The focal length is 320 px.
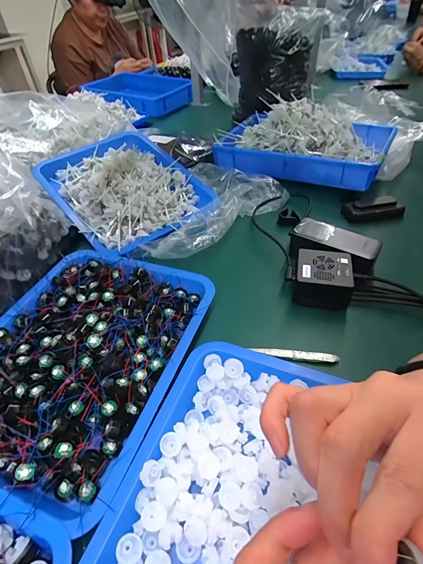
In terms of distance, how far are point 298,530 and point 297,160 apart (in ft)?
2.145

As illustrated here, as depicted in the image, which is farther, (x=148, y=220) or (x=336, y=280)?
(x=148, y=220)

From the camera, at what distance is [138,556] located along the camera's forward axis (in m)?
0.265

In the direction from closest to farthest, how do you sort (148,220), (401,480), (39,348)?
(401,480)
(39,348)
(148,220)

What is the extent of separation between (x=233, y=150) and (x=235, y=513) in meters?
0.657

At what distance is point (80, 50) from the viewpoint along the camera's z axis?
1.408 m

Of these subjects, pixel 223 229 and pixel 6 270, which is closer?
pixel 6 270

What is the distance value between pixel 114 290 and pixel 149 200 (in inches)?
8.24

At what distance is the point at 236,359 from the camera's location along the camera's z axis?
37.1cm

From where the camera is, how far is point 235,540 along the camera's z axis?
0.260m

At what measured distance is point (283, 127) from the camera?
2.353 feet

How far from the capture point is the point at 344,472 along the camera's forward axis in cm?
12.5

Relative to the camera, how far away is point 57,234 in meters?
0.541

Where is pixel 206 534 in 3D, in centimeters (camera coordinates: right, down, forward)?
(-0.4, 21.0, 26.7)

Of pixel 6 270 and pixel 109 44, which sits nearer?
pixel 6 270

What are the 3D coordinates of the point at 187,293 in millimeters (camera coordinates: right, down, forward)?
(-35, 17, 472)

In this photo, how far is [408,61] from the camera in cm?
183.1

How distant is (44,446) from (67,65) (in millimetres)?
1669

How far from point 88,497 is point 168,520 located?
8.1cm

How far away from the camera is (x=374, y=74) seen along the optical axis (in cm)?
161.5

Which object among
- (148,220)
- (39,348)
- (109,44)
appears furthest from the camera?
(109,44)

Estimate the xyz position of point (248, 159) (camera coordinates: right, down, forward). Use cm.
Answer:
(8.1, -27.2, 71.5)

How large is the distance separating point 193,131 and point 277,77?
445mm
